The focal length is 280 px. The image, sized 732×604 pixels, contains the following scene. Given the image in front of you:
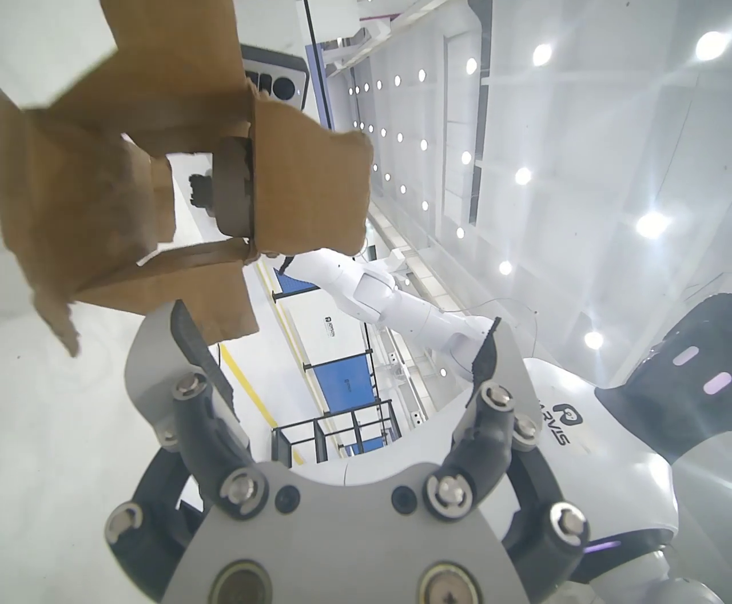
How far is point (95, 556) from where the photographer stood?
203 mm

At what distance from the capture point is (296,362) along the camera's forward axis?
3.88 meters

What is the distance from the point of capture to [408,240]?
6.82 meters

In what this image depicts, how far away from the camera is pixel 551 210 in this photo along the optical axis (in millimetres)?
3555

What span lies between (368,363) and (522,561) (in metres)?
3.95

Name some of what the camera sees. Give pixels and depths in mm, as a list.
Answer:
- white panelled ceiling [573,113]: 2908 mm

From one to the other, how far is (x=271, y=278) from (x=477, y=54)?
4431 mm

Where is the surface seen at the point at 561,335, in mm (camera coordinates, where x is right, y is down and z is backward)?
(3147, 418, -3937)

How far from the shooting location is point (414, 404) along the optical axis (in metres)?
5.31

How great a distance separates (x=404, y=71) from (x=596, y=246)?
5011 mm

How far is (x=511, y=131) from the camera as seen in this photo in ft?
12.24

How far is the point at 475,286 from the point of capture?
5253 millimetres

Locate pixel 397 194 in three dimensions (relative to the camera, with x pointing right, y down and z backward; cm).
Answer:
(120.8, -285.1, -690.3)

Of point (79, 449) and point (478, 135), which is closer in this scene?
point (79, 449)

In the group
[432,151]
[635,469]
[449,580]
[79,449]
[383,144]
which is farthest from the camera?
[383,144]

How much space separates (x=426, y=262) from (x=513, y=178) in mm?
2666

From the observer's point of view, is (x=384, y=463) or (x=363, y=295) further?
(x=363, y=295)

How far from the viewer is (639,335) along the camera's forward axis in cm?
295.3
